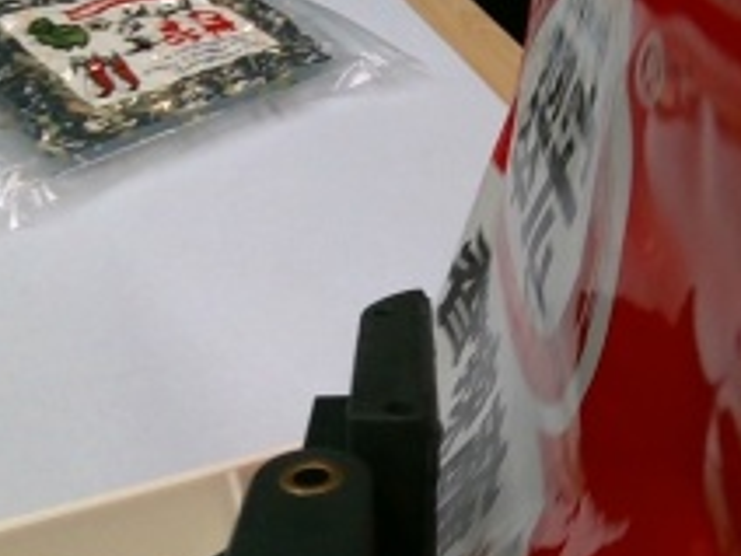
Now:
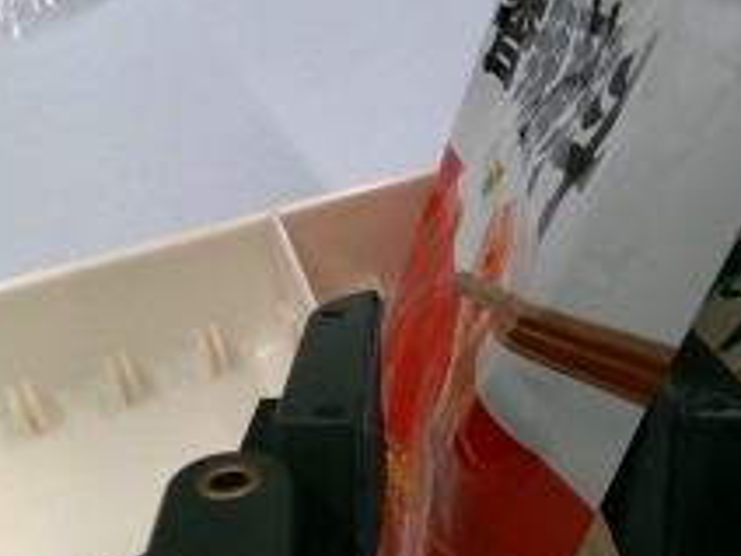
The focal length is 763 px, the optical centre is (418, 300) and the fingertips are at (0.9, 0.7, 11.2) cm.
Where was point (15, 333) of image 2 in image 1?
out of view
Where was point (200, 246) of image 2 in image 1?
[160, 496]
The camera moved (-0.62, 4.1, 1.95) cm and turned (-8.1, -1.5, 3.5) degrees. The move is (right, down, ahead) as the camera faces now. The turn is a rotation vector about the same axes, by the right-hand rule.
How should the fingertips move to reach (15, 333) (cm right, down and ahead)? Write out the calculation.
Same point in image 1: out of view, so can't triangulate
Estimated depth ≈ 18.6 cm
Right of the camera = (x - centre x) × depth / focal length = (15 - 418) × 18.6 / 763 = -9.8 cm
Down from the camera = (y - centre y) × depth / focal length = (333 - 300) × 18.6 / 763 = 0.8 cm
From the fingertips = (right, down, depth) - fingertips = (-9.8, 0.8, 18.6) - (0.9, 0.7, 11.2) = (-10.7, 0.1, 7.4) cm
If I closed now, would that point be between the fingertips? no
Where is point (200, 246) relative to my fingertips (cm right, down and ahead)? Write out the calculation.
Same point in image 1: (160, 496)
Lens distortion: small
With the camera's turn undone = (160, 496) rotated by (8.1, 1.5, -3.5) degrees = (197, 397)
Shift in y = 397 - 246 = 151 px
Pixels from centre = 397 - 300 = 97 px
Depth = (focal length × move down - pixels from centre × move ahead) / shift = (763 × 4.1 - 97 × 1.95) / 151 = (3128.3 - 189.15) / 151 = 2939.15 / 151 = 19.5 cm
Right of the camera = (x - centre x) × depth / focal length = (200 - 418) × 19.5 / 763 = -5.6 cm
Down from the camera = (y - centre y) × depth / focal length = (246 - 300) × 19.5 / 763 = -1.4 cm
From the fingertips = (right, down, depth) - fingertips = (-5.6, -1.4, 19.5) - (0.9, 0.7, 11.2) = (-6.5, -2.1, 8.3) cm
If I closed now, would that point be between the fingertips? no
